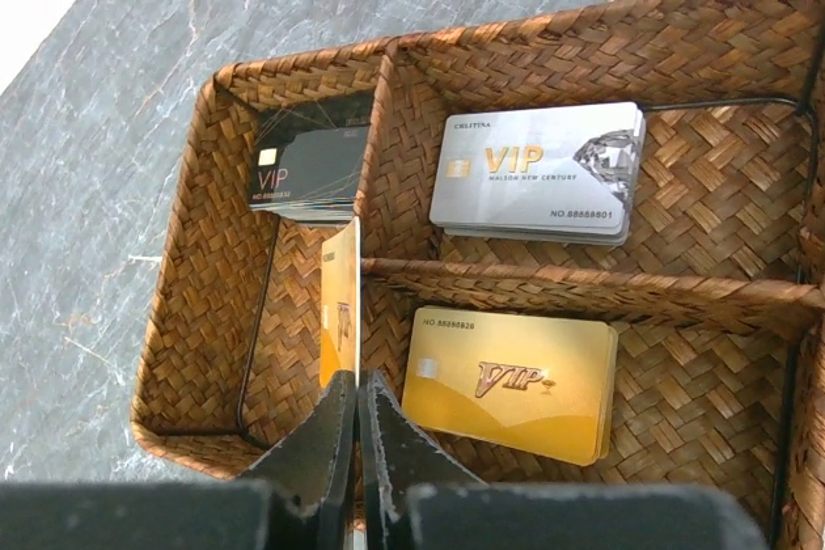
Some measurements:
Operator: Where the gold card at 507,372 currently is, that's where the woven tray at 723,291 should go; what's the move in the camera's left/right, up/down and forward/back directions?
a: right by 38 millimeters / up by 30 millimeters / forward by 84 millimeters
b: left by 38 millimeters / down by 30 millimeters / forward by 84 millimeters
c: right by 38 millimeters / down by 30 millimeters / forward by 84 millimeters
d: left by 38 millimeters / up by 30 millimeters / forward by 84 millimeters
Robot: b
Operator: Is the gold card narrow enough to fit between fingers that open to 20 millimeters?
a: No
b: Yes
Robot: a
